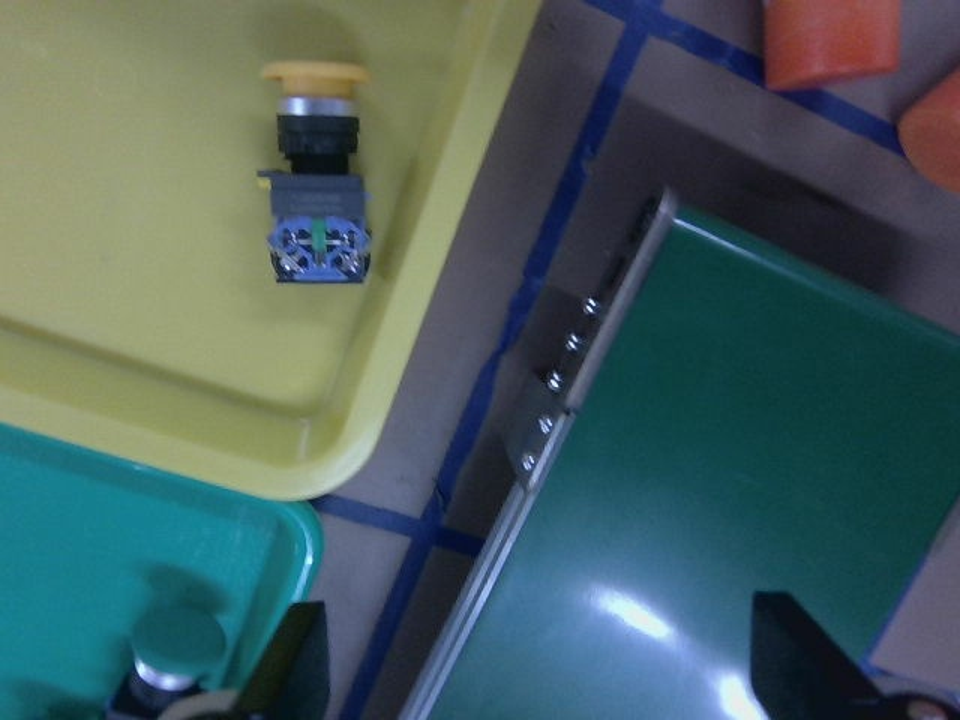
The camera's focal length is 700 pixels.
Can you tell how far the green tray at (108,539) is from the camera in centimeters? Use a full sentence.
From the look of it, the green tray at (108,539) is 29.8 centimetres from the camera.
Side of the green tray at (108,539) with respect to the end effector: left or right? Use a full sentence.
Measured against the claw, the green tray at (108,539) lies left.
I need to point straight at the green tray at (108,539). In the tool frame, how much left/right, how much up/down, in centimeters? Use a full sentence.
The alignment correction needed for the green tray at (108,539) in gripper coordinates is 17.3 centimetres left and 3.4 centimetres down.
